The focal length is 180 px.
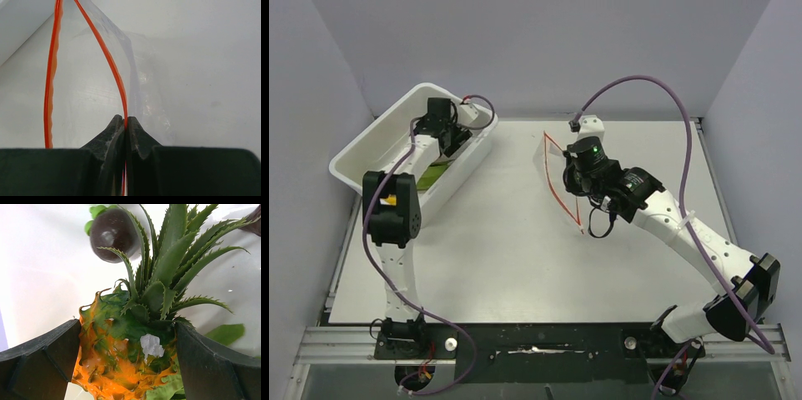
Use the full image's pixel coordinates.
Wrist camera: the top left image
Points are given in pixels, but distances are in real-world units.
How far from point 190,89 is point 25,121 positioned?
1.295 feet

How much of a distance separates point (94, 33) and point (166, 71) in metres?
0.183

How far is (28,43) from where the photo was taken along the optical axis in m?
0.440

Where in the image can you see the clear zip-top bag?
[86,94]

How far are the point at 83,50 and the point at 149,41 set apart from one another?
0.152m

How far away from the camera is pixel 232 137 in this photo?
0.374m

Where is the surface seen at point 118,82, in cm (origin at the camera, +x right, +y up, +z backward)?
(-2.6, 3.3, -37.6)

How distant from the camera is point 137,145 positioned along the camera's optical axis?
0.085 meters

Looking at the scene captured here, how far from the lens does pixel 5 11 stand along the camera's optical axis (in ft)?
1.059

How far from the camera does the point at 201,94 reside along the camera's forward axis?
0.390 m

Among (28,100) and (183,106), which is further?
(28,100)

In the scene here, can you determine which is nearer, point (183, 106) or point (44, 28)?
point (183, 106)

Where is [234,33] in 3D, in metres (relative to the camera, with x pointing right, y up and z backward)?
(0.238, 0.147, -0.399)

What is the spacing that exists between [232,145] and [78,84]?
35.4 centimetres

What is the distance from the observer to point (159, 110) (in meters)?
0.394

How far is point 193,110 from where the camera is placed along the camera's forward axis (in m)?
0.387

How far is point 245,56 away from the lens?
1.281ft
